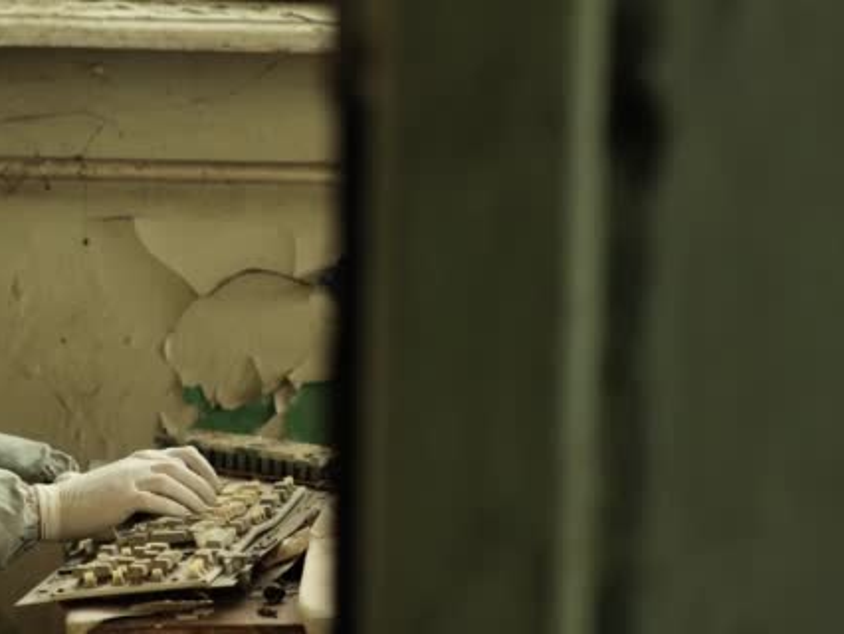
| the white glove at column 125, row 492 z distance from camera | 2.5 m |
